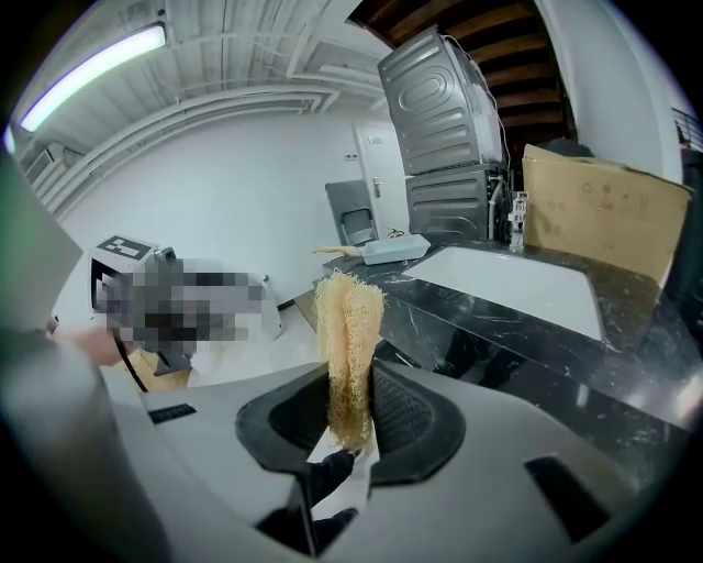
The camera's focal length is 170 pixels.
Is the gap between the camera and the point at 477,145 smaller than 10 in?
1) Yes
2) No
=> 2) No
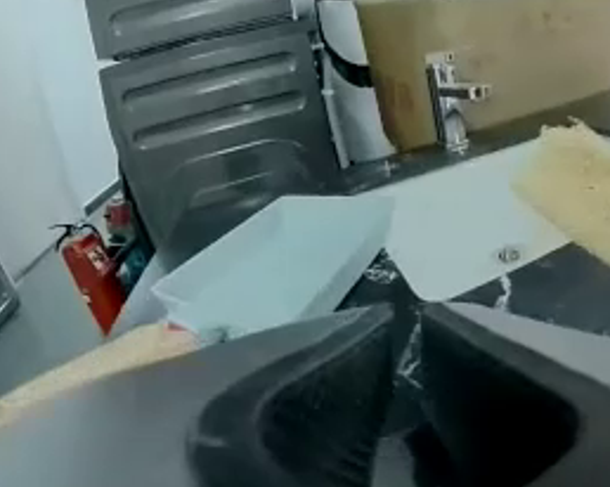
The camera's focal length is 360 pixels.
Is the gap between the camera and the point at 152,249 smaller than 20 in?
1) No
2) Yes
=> 1) No
